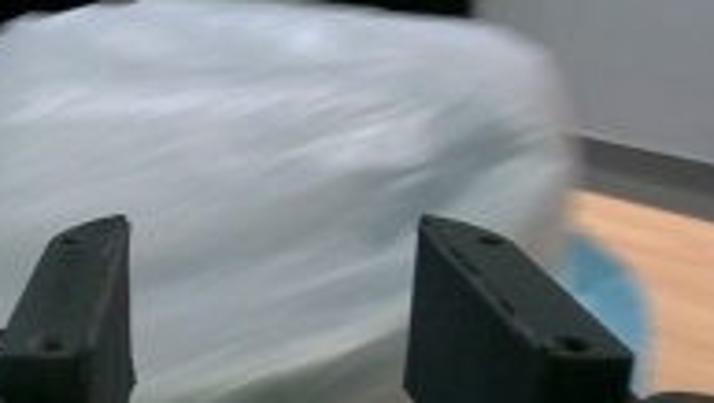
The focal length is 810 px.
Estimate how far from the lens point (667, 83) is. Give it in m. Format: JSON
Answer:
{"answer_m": 1.850}
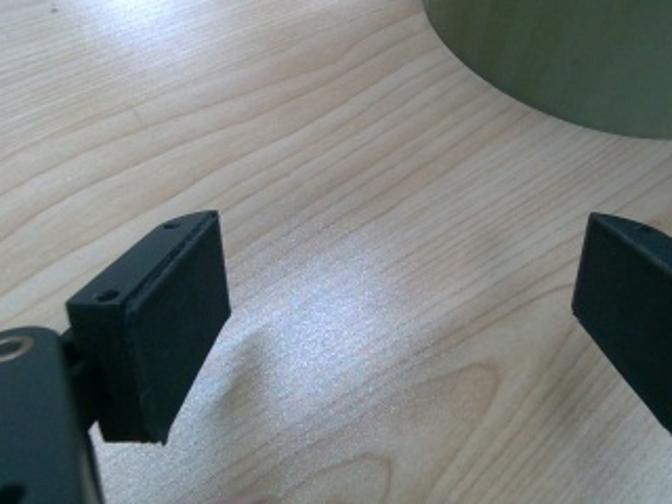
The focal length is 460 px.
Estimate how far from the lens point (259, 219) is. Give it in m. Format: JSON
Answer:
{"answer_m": 0.142}
